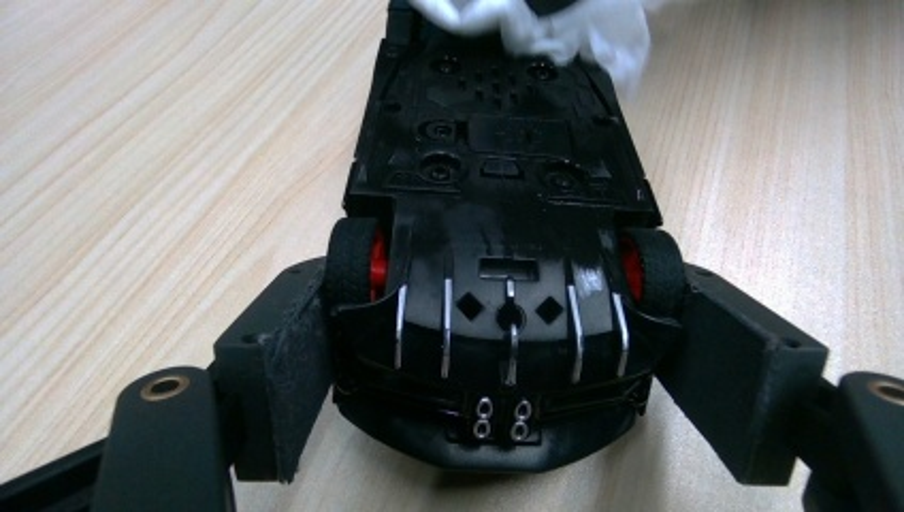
Assuming the camera doesn't move, which way should the wheel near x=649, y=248 be pushed sideways so it sits in the horizontal centre of the image? -> Left
With an aperture of 20mm, is the gripper wide enough for the black toy car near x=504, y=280? Yes or no? -> No
Which side of the image would the wheel move toward on its way to the black toy car, the left or the right? -> Left
